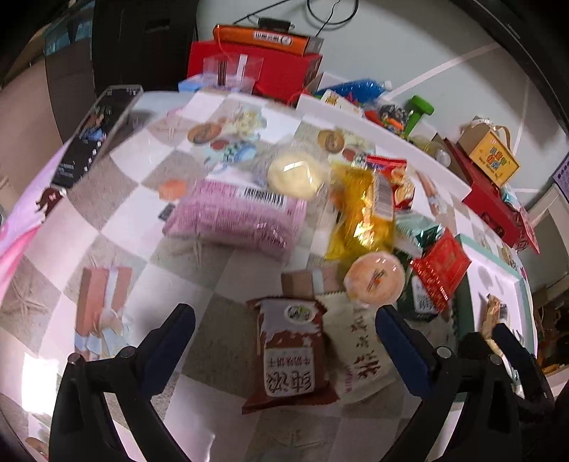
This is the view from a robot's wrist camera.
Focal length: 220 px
Measured point to point, the checked tablecloth near (117, 227) and the yellow bag near (363, 213) are 22.1 cm apart.
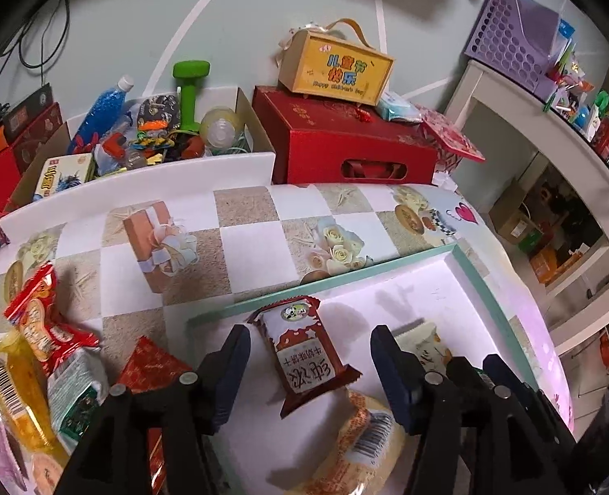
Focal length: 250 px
Measured point to point, the red snack packet near (310, 353) and the spot at pixel (134, 339) are 14.0 cm apart.
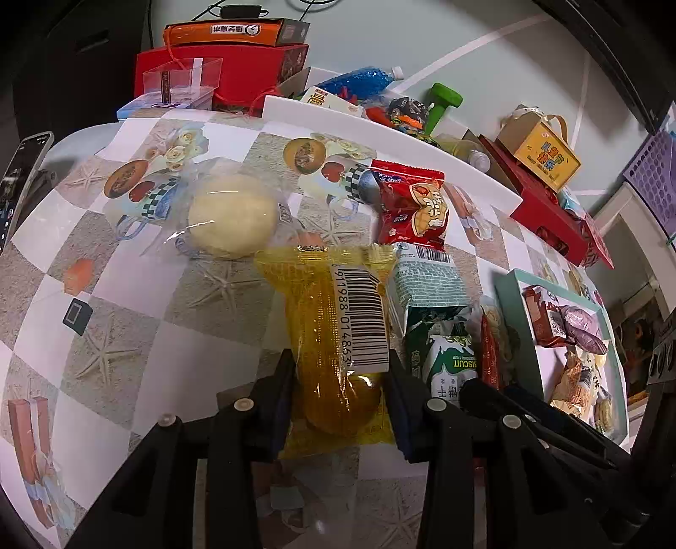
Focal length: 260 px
Measured point to point, the white board near (380, 127) and the spot at pixel (146, 460) are 35.3 cm apart.
